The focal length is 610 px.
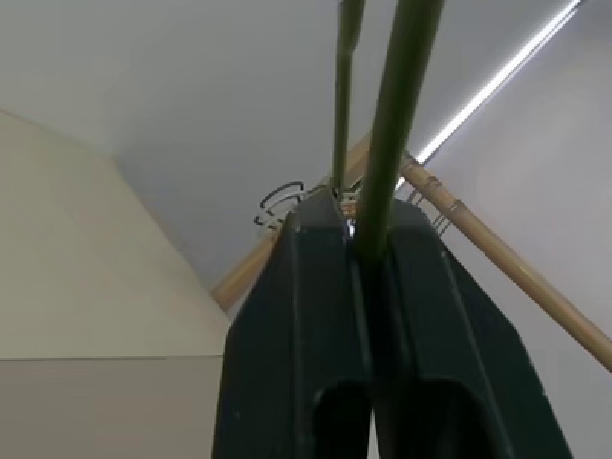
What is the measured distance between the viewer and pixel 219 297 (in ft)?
2.711

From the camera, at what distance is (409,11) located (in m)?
0.061

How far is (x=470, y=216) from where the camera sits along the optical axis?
31.67 inches

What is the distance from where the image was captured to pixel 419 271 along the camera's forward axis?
0.071 metres

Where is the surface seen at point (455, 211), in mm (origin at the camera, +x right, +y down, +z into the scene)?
(197, -25, 807)

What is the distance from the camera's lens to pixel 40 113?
0.752m

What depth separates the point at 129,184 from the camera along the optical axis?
3.159ft

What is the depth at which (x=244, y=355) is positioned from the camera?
0.067 metres

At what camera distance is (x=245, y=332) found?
6.9 centimetres

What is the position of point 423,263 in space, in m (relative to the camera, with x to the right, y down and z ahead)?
(0.014, 0.004, 0.072)

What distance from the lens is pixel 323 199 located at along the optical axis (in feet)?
0.281
